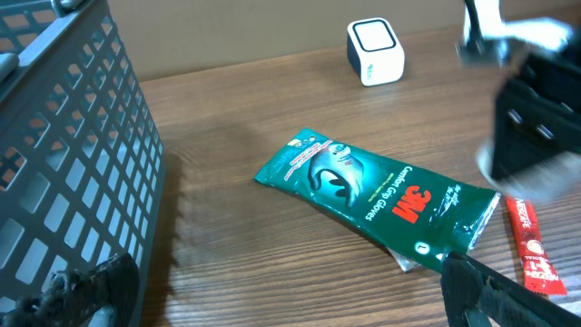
Vertical misalignment, gripper frame, to the red sachet: how much and which way? Roughly is fine.

Down 0.17 m.

sideways offset the red sachet vs gripper
Roughly is fine.

Right 0.26 m.

What's the forward offset of the red sachet from the fingertips along the tool axis? Roughly is fine.

0.15 m.

